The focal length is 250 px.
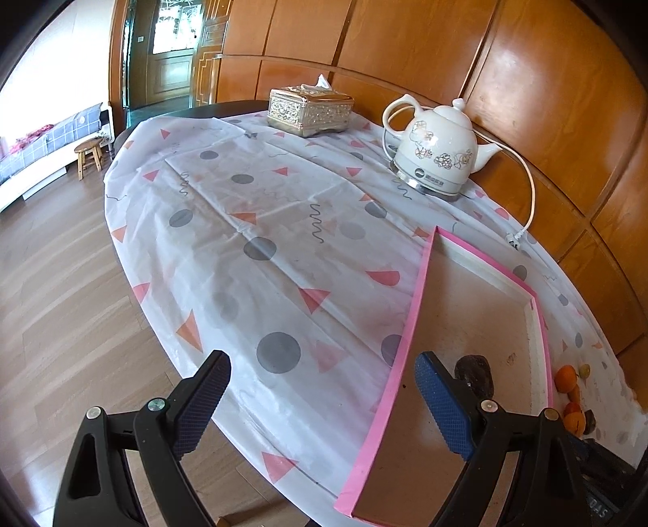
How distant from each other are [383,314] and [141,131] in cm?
50.6

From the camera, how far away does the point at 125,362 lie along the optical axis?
0.574 m

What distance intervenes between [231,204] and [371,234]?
6.63 inches

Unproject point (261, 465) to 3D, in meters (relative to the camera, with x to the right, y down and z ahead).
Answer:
(-0.044, 0.132, 0.140)

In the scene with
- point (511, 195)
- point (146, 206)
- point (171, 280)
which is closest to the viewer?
point (171, 280)

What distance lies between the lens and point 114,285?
71.0 cm

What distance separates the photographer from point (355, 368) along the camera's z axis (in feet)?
0.576

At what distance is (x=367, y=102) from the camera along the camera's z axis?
543 mm

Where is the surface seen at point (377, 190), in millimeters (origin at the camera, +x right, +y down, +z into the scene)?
(84, -138, 354)

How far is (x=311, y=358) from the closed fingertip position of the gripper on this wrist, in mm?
48

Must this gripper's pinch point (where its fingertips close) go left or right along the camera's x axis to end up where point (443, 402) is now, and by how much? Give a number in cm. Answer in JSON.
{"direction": "right", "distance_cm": 4.7}

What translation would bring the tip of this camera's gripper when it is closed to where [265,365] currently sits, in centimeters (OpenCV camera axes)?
(-4.0, 2.4, 3.4)

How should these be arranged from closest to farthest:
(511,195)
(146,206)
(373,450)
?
1. (373,450)
2. (146,206)
3. (511,195)

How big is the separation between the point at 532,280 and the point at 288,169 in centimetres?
44.4

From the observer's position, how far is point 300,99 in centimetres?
39.7

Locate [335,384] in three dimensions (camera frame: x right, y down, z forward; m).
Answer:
(0.009, 0.072, 0.165)

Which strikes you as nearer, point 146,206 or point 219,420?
point 219,420

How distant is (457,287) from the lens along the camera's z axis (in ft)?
0.846

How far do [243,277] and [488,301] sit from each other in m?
0.279

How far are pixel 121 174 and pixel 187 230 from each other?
0.219 m

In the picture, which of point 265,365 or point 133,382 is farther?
point 133,382

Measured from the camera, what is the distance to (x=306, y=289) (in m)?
0.212

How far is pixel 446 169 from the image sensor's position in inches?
14.42

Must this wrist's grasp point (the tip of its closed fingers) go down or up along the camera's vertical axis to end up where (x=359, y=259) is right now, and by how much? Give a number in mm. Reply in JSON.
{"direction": "up", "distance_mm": 58}

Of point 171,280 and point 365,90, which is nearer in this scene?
point 171,280

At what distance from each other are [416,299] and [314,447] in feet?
0.462

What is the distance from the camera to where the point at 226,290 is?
19.4cm
